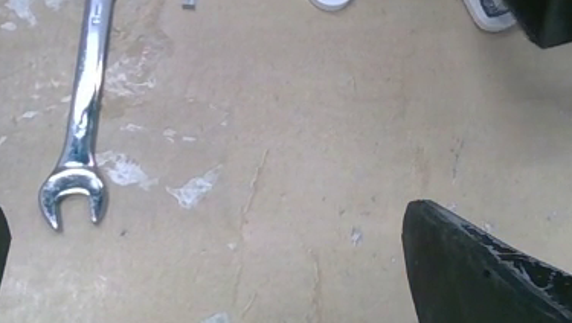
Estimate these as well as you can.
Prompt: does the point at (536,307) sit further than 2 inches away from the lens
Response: yes

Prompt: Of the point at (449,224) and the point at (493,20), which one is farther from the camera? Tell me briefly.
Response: The point at (493,20), by depth.

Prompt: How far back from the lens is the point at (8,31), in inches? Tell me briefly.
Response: Estimated at 13.6 inches.

